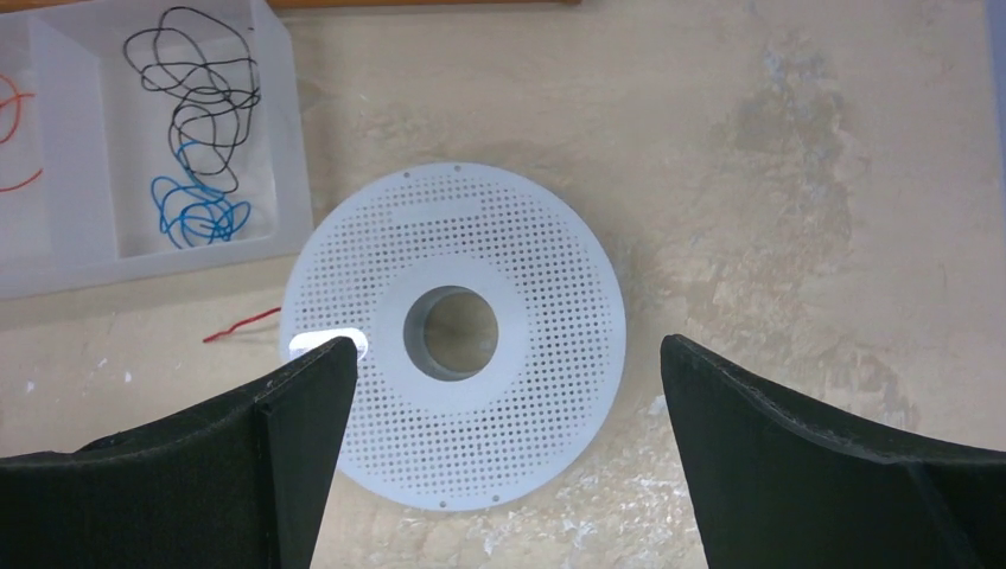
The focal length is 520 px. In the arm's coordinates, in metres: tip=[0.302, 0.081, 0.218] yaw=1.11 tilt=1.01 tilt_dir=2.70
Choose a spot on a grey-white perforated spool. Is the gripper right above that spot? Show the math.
Grey-white perforated spool: at (456, 445)
Where the gripper would land: (519, 348)
Error right in the image ≈ -0.037 m
Error up in the image ≈ -0.054 m
Image right, in the arm's axes = (cos(yaw), sin(yaw)) = (cos(1.11), sin(1.11)) = (0.445, 0.896)
Image up, in the arm's axes = (-sin(yaw), cos(yaw)) = (-0.896, 0.445)
Move = error right × image right + error up × image up = -0.037 × (0.445, 0.896) + (-0.054) × (-0.896, 0.445) = (0.032, -0.057) m
New position = tip + move = (0.302, 0.081) + (0.032, -0.057) = (0.334, 0.024) m
Distance to move = √(0.032² + (-0.057)²) = 0.065 m
Lined up (within 0.02 m)? 0.065 ≥ 0.02, so no
